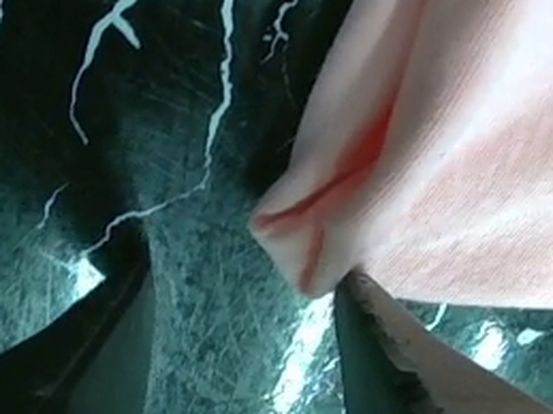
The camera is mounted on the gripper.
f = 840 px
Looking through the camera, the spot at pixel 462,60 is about 12.3 centimeters away.
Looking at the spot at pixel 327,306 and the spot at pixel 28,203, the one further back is the spot at pixel 327,306.
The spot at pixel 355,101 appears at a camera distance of 13.0 centimeters.
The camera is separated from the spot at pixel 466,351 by 19.2 centimeters.
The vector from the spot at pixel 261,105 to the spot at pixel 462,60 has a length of 3.2 centimeters.
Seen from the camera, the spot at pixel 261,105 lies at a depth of 13.4 centimeters.
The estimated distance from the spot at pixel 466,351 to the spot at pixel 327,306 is 4.2 centimeters.
